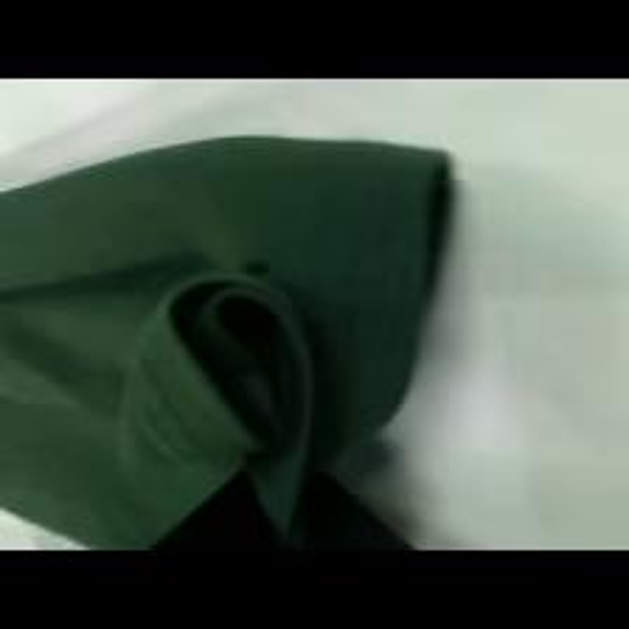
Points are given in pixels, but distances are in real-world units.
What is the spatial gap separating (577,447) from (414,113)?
8.3cm

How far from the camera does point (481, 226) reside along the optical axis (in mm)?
139

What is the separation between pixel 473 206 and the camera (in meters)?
0.14

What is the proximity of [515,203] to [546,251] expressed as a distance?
12mm

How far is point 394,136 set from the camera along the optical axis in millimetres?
141

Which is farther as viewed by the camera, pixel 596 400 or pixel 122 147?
pixel 122 147

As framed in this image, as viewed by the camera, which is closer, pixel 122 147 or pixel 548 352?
pixel 548 352

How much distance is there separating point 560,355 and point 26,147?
7.39 inches

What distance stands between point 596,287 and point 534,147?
0.03 metres

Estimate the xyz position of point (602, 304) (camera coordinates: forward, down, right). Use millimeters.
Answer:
(130, -9, 66)

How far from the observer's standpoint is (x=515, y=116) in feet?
0.41

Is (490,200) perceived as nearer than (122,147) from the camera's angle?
Yes

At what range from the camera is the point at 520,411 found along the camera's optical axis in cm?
15.2

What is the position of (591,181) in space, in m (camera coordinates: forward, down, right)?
(0.121, -0.031, 0.059)

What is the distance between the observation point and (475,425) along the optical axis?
0.532 feet

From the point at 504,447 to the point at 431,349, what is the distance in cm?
3.1

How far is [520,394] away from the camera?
5.91 inches

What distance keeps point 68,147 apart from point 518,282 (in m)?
0.15

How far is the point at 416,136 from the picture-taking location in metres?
0.14

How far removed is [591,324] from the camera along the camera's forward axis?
5.23 inches

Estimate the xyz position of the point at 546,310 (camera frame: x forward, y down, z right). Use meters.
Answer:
(0.137, -0.008, 0.058)
